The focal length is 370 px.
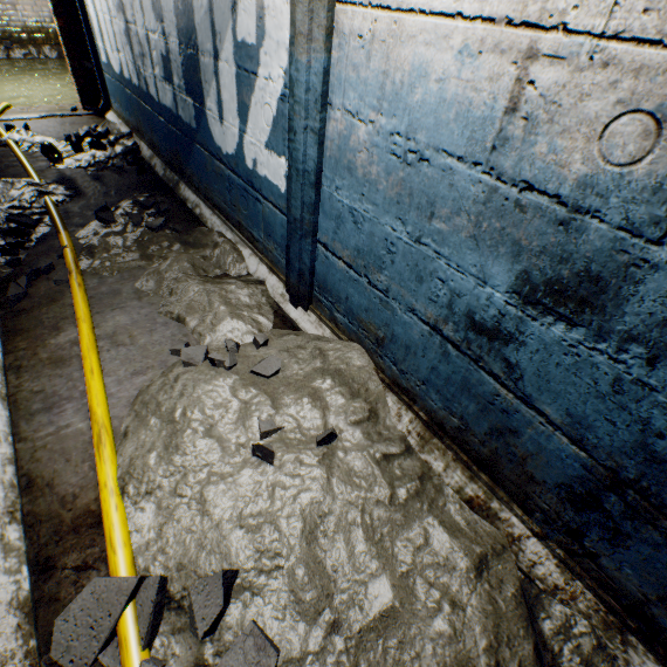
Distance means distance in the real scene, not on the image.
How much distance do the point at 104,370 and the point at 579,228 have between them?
219 cm

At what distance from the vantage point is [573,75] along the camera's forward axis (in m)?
0.89

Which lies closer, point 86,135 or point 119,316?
point 119,316

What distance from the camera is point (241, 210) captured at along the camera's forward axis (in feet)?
8.85

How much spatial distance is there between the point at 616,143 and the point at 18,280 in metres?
3.13

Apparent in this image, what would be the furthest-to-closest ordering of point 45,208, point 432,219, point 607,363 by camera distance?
point 45,208, point 432,219, point 607,363

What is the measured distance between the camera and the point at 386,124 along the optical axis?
1.37m

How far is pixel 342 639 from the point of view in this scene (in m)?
1.29

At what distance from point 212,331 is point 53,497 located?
1080mm

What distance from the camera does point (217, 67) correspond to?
7.39 feet

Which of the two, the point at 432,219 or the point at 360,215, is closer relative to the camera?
the point at 432,219

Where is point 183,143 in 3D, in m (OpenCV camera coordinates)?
(-1.33, -1.68, 3.22)

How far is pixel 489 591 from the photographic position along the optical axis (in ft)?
4.46

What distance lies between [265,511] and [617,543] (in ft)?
3.85

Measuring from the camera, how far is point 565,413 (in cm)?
121

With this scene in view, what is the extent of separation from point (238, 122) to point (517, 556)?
8.72ft

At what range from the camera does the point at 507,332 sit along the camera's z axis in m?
1.28

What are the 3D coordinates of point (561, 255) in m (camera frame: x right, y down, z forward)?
(0.62, -0.22, 1.05)

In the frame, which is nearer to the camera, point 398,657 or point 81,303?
point 398,657

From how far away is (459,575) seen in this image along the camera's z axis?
1404 mm

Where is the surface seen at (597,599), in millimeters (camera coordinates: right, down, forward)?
(908, 918, 1350)

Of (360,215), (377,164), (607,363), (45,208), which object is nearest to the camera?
(607,363)

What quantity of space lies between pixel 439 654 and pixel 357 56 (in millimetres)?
2056
